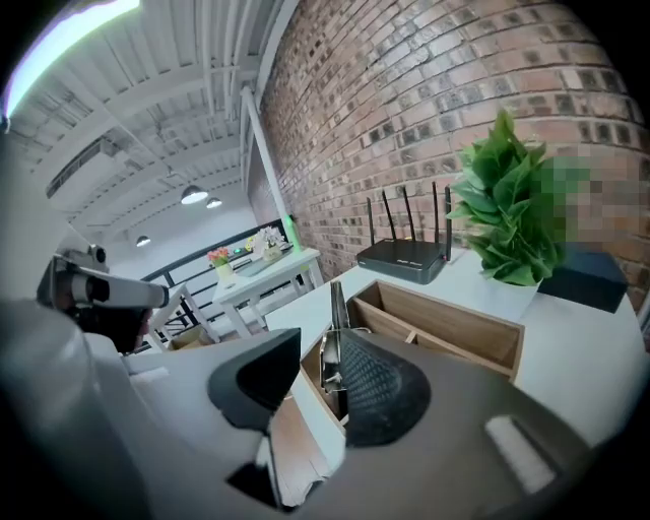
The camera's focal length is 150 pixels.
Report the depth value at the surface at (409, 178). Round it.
approx. 0.5 m

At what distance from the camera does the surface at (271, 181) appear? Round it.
approx. 1.3 m

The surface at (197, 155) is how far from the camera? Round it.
approx. 2.1 m

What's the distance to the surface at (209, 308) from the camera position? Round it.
approx. 1.6 m

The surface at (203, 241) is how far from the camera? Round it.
approx. 3.6 m

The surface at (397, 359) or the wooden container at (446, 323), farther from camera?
the wooden container at (446, 323)

